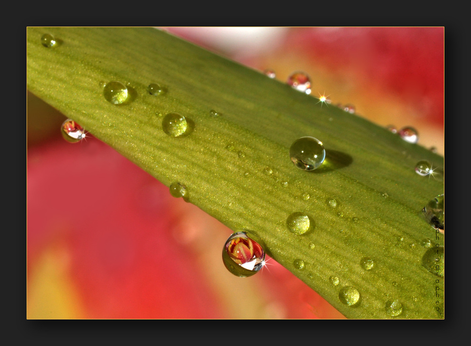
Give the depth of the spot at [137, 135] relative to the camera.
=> 1.0 inches
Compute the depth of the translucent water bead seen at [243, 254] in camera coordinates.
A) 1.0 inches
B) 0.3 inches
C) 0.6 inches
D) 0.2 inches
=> A) 1.0 inches
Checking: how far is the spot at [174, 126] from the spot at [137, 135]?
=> 0.1 inches
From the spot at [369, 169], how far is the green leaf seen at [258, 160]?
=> 0.3 inches
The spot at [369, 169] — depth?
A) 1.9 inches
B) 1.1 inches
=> B) 1.1 inches
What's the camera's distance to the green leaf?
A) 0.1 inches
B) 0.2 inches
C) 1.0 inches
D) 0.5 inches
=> C) 1.0 inches
